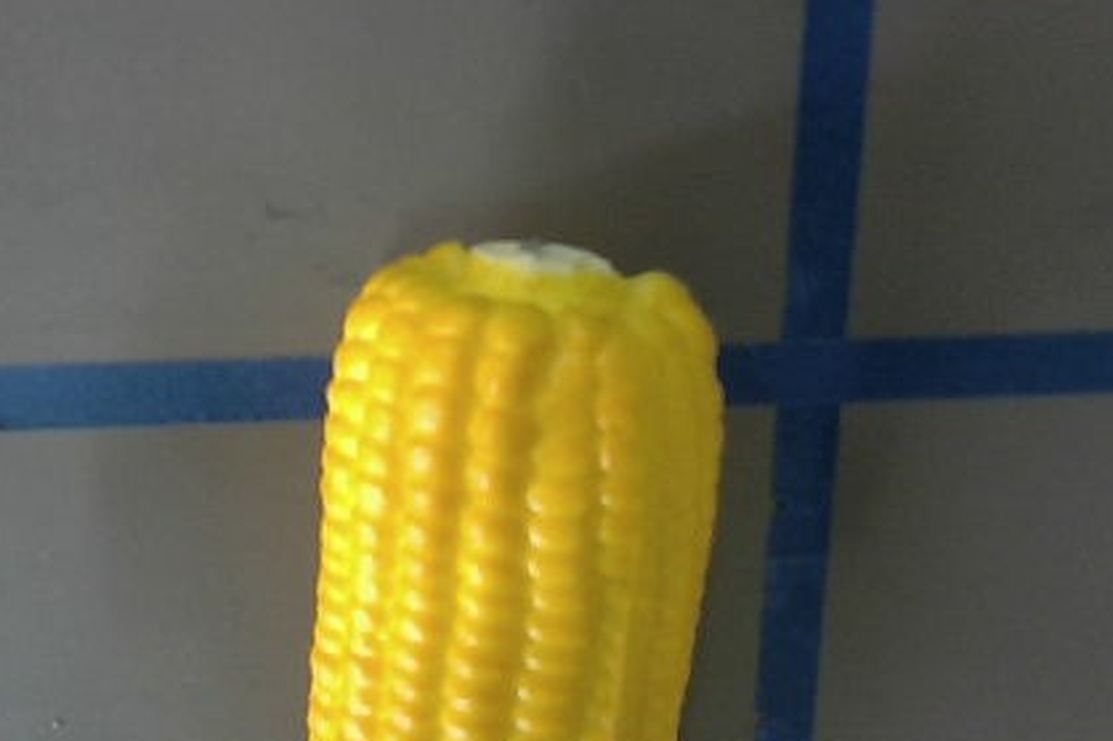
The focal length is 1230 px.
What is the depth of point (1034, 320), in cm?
18.4
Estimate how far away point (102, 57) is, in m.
0.17
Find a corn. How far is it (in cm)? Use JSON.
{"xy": [521, 426], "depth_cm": 14.0}
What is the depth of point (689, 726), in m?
0.20
